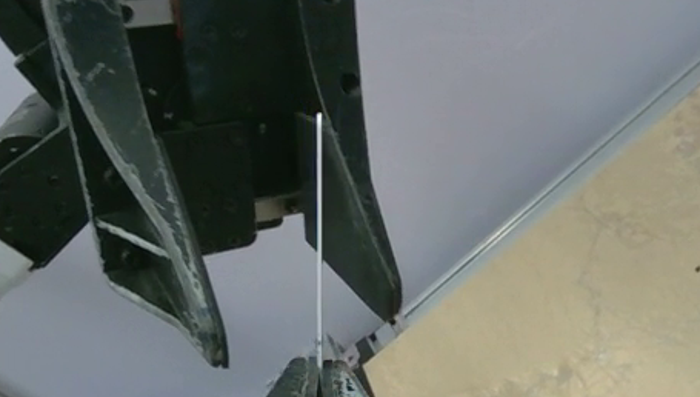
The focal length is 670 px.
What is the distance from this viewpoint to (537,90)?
743 mm

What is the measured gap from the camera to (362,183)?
0.707 feet

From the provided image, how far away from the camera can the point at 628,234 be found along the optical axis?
609mm

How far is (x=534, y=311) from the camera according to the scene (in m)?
0.619

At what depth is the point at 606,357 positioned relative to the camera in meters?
0.533

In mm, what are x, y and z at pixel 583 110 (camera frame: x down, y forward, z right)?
(-98, 768, 262)

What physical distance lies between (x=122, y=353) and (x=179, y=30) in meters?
0.594

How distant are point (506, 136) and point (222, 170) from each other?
22.05 inches

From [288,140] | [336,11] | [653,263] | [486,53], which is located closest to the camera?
[336,11]

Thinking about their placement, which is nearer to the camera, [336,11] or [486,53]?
[336,11]

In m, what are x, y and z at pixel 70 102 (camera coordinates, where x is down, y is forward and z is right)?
(-0.031, 0.215, -0.090)

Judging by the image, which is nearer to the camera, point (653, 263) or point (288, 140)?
point (288, 140)

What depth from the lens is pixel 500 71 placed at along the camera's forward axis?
0.725 meters

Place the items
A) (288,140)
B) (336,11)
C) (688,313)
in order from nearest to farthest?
(336,11), (288,140), (688,313)

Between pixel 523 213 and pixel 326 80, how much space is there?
0.571 metres

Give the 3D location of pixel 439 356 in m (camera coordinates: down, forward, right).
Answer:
(0.158, 0.661, 0.089)

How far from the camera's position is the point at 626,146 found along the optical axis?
693mm

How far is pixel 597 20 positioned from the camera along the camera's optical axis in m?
0.730

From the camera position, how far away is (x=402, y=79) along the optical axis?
2.296 feet

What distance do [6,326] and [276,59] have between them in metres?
0.591

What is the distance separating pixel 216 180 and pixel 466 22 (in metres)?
0.508

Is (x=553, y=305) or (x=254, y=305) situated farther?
(x=254, y=305)

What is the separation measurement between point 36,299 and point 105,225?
0.532 meters
